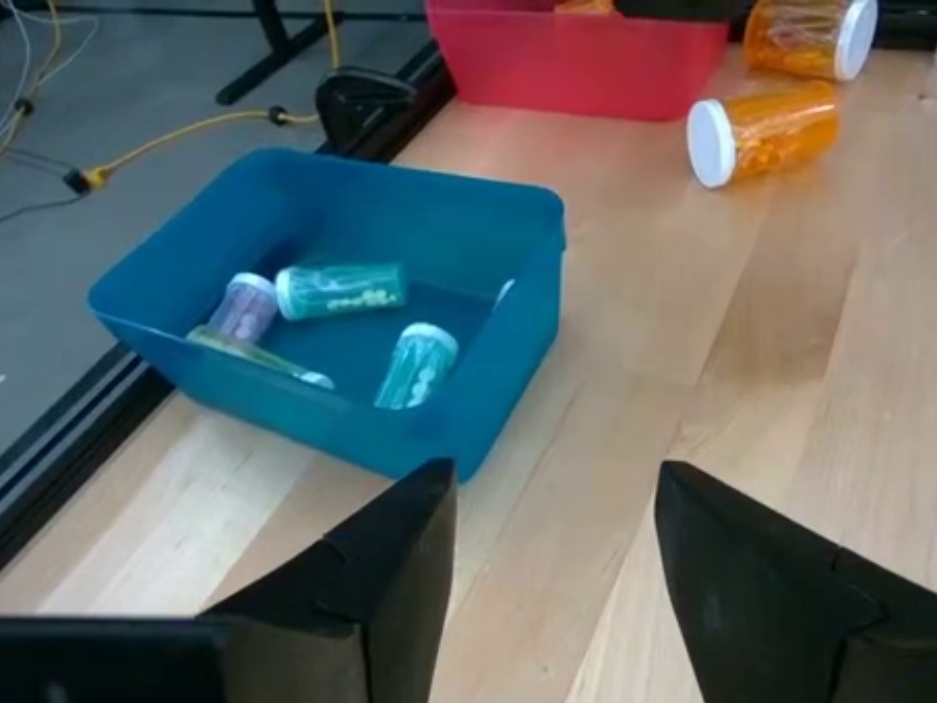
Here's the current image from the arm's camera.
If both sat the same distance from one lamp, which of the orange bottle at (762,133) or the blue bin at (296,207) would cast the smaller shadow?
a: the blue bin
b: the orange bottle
b
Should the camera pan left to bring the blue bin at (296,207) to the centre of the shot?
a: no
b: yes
b
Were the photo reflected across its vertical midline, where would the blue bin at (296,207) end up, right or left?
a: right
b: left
a
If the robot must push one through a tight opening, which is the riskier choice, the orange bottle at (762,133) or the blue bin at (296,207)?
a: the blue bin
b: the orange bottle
a
